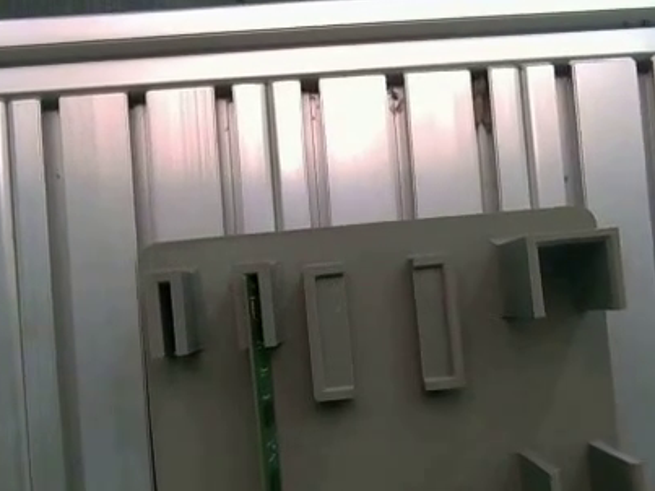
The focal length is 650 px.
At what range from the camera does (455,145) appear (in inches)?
11.85

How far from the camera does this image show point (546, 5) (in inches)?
12.01

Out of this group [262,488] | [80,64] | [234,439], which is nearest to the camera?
[262,488]

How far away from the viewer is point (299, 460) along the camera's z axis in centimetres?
28.0

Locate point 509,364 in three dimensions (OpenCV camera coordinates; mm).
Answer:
(81, 54, 284)

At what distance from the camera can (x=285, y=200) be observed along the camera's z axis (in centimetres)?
29.8

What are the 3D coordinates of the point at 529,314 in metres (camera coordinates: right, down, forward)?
(0.080, 0.028, 0.253)

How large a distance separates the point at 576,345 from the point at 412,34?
6.42 inches

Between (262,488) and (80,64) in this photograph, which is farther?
(80,64)

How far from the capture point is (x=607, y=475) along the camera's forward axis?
264 mm

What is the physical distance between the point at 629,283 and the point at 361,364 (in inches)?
5.17

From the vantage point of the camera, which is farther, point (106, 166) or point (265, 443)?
point (106, 166)

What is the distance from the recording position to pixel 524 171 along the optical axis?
301 mm

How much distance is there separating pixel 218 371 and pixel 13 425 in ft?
0.317

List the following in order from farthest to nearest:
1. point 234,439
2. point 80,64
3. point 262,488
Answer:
point 80,64
point 234,439
point 262,488

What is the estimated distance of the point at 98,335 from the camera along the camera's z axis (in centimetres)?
29.1

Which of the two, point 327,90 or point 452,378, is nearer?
point 452,378

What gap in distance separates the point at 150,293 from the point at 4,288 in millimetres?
79

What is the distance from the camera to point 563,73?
1.014ft

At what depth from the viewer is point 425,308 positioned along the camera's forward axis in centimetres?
27.7

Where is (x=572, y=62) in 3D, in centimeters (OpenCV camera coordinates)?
(11.6, -8.6, 30.6)

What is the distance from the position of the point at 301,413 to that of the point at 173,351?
0.062m

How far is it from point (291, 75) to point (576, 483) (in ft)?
0.742
